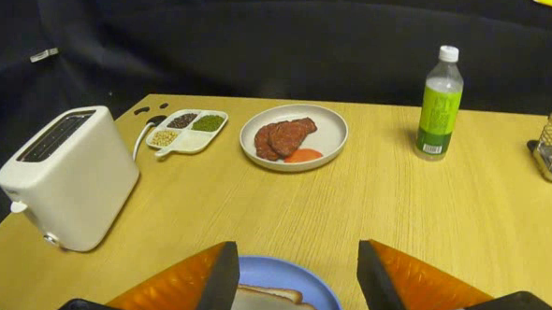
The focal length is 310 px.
camera to the point at (256, 68) distance pls -> It's 73.5 cm away.
What's the distance to the point at (345, 285) from the camera position? -> Around 32.4 cm.
Is it the case that the point at (161, 35) lies farther from the camera than the point at (68, 67)? -> no
How far is the point at (297, 115) from me, looking through this camera? -> I'd say 61.9 cm.
depth from camera for the point at (335, 133) -> 56.6 cm or so.
